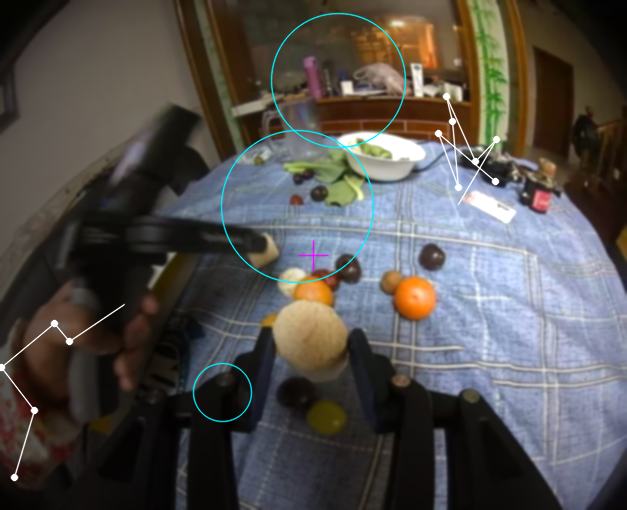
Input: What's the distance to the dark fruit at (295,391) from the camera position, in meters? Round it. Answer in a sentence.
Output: The depth of the dark fruit at (295,391) is 0.16 meters.
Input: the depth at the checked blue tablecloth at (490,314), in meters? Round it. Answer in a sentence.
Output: The distance from the camera to the checked blue tablecloth at (490,314) comes out to 0.17 meters.
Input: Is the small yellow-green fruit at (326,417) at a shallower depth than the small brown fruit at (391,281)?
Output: Yes.
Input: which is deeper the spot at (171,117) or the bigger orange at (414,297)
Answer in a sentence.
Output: Of the spot at (171,117) and the bigger orange at (414,297), the one farther from the camera is the bigger orange at (414,297).
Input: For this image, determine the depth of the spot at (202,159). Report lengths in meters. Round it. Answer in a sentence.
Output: The spot at (202,159) appears at a camera distance of 1.25 meters.
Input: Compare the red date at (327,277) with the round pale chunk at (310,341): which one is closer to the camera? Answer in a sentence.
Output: In this photo, of the red date at (327,277) and the round pale chunk at (310,341), the one closer to the camera is the round pale chunk.
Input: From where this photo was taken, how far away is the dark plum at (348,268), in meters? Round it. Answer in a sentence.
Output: The range from the camera to the dark plum at (348,268) is 0.22 meters.
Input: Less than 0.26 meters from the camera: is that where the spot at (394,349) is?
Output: Yes.
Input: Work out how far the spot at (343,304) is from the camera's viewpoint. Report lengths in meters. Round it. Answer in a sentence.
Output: From the lens, the spot at (343,304) is about 0.22 meters away.
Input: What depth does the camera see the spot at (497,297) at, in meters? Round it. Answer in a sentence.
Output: The estimated depth of the spot at (497,297) from the camera is 0.18 meters.
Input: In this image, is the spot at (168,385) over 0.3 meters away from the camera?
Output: No.
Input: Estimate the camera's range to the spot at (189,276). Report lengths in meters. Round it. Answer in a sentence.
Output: From the lens, the spot at (189,276) is about 0.28 meters away.
